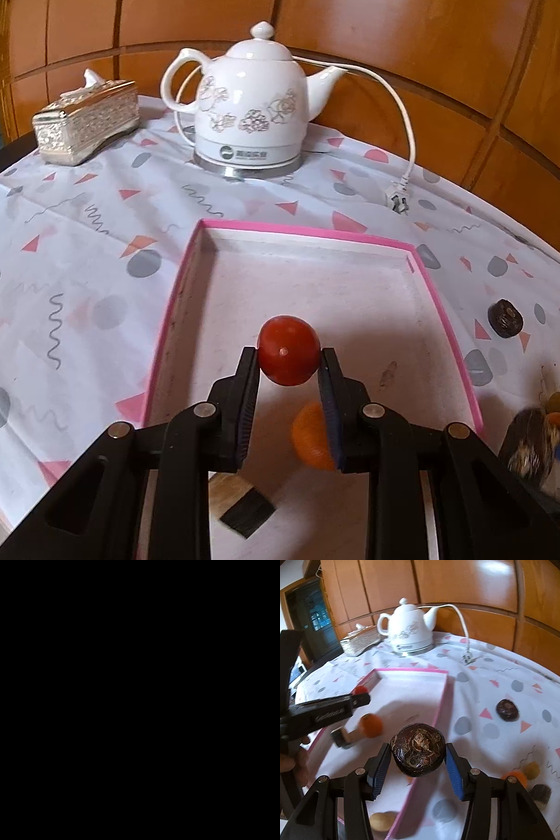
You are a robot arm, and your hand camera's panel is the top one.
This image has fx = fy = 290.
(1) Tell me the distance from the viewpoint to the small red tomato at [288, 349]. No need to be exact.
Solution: ~11 cm
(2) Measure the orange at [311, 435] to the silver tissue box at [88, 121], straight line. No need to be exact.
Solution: ~47 cm
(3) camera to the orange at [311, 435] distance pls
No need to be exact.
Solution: ~12 cm
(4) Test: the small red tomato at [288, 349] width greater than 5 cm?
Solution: No
